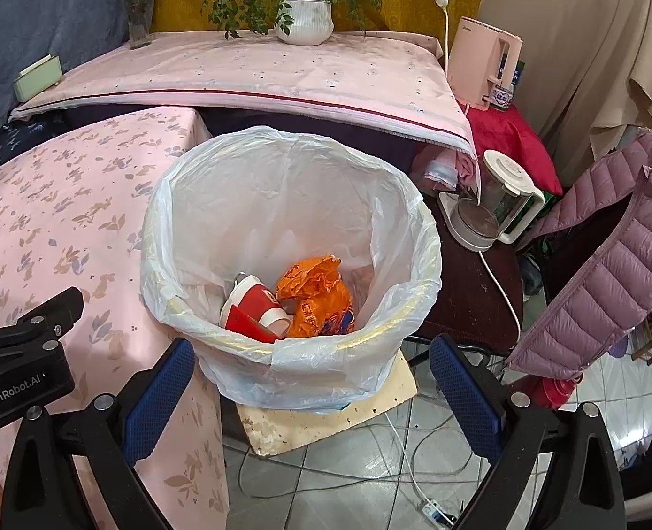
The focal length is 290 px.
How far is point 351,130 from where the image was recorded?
1.594ft

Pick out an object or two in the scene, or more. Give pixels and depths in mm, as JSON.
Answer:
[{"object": "white-lined round plastic bin", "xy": [405, 206], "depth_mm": 265}]

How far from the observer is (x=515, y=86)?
605mm

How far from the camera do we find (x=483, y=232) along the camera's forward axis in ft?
2.003

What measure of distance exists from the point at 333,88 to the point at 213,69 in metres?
0.247

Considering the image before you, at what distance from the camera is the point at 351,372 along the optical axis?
185mm

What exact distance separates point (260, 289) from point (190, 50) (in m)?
0.704

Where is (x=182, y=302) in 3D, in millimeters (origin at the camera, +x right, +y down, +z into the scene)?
(-93, 25, 172)

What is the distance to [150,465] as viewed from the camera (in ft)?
0.397

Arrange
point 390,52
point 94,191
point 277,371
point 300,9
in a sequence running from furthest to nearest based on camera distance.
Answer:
point 390,52 → point 300,9 → point 94,191 → point 277,371

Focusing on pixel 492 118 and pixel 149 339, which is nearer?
pixel 149 339

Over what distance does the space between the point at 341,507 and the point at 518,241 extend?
0.907 m

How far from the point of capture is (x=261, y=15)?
1.766 feet

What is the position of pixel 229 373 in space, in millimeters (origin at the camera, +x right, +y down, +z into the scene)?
(-75, 86, 210)

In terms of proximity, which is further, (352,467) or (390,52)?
(352,467)

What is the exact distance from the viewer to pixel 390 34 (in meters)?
0.718

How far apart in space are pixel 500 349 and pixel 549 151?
31.79 inches

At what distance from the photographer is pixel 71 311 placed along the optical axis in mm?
110
